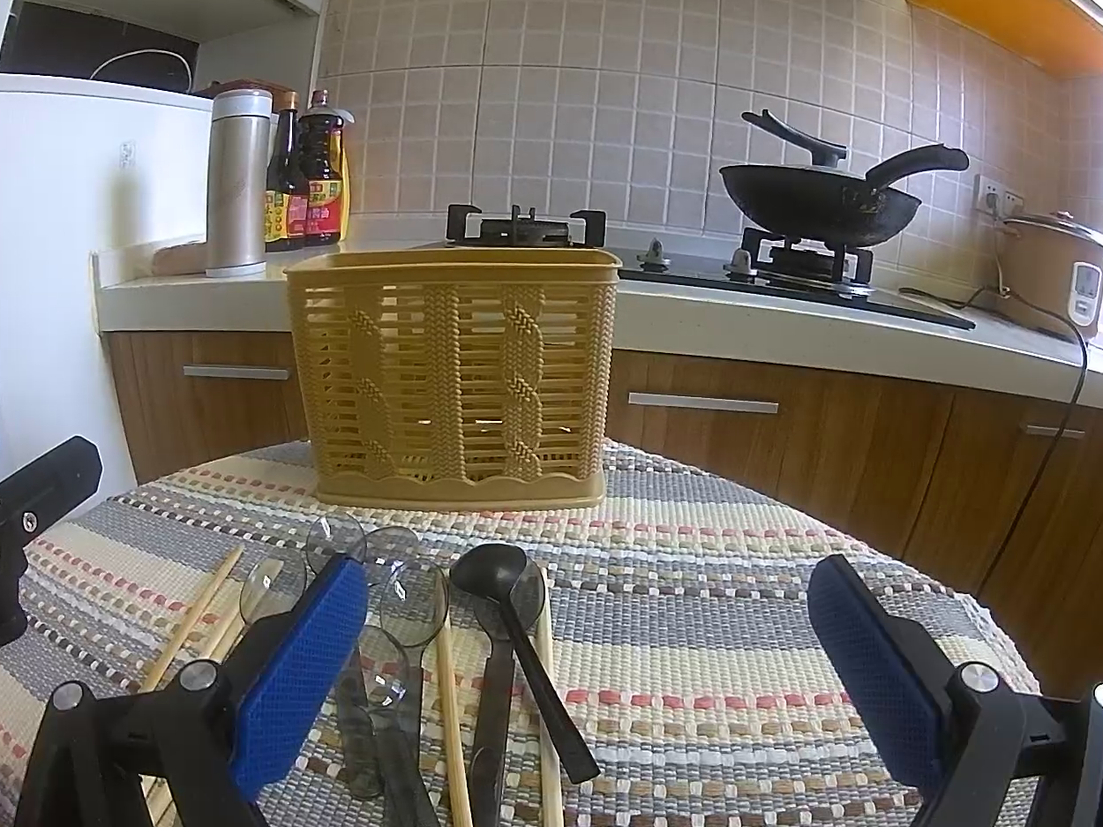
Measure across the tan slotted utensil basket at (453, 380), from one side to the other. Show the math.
True size ≈ 16.5 cm
Edges: (452, 244), (456, 509)
Apparent size = sqrt((456 - 452)^2 + (509 - 244)^2) = 265 px
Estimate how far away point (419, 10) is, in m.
0.82
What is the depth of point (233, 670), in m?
0.07
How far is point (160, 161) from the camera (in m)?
0.50
